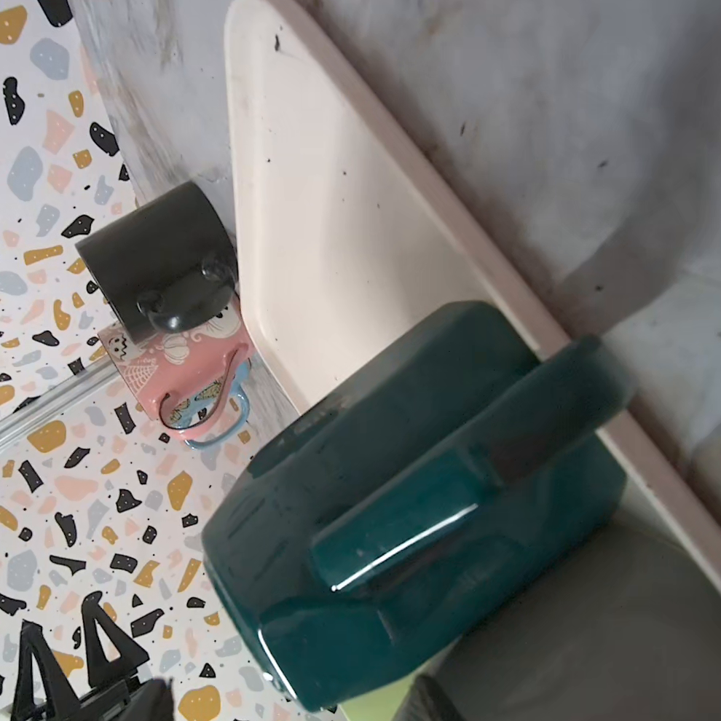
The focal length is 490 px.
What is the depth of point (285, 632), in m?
0.123
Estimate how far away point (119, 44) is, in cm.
34.6
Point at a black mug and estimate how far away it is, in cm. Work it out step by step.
Position in the image: (162, 258)
Edge pixels: (135, 211), (198, 325)
Apparent size = sqrt((198 - 135)**2 + (325 - 211)**2) = 130 px
True size ~ 9.5 cm
Distance from the camera = focal length * true size / apparent size = 490 * 9.5 / 130 = 35.8 cm
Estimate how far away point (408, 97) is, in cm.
13.8
